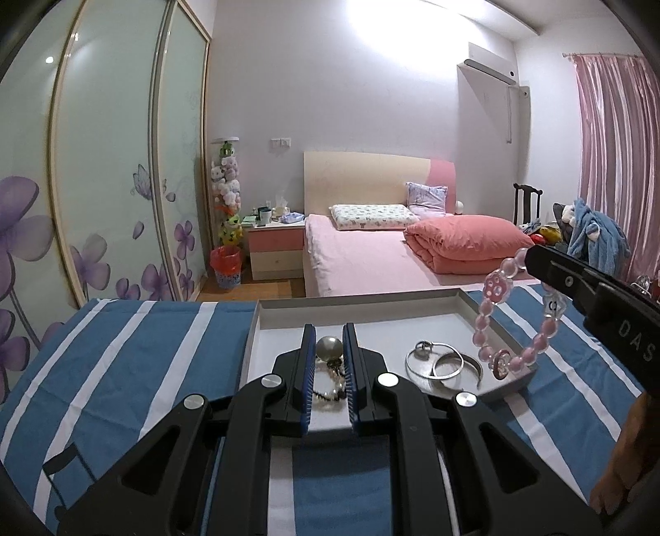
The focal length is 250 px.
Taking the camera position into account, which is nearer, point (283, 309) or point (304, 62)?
point (283, 309)

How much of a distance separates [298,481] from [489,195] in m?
3.04

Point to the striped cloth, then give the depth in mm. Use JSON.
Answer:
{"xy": [135, 358], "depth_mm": 253}

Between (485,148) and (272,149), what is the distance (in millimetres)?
2210

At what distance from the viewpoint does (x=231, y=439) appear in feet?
0.17

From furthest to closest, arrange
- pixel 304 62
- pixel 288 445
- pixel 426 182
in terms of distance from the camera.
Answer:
pixel 426 182 → pixel 304 62 → pixel 288 445

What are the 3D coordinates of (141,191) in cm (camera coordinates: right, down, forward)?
(-99.6, -40.6, 103.3)

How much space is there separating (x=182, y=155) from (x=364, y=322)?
5.893ft

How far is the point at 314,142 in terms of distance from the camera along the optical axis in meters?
1.99

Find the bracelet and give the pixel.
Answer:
(511,325)

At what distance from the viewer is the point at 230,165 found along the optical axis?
178.2 cm

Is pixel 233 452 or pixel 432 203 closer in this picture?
pixel 233 452

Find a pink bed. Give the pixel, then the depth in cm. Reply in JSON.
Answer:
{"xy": [372, 256], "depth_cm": 139.6}

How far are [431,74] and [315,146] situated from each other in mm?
1435

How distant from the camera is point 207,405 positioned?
6.4 cm

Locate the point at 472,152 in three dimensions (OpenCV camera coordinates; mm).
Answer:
(1496, -1210, 2166)

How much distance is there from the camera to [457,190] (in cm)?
230.9

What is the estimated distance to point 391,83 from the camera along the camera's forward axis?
1.83m

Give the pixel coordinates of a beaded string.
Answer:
(330,391)

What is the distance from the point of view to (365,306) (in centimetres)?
36.7

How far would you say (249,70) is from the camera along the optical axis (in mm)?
1639

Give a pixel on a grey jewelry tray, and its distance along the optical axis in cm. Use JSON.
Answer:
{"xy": [474, 305], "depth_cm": 34.6}

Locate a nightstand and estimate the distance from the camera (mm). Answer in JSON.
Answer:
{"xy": [276, 248], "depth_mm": 1949}
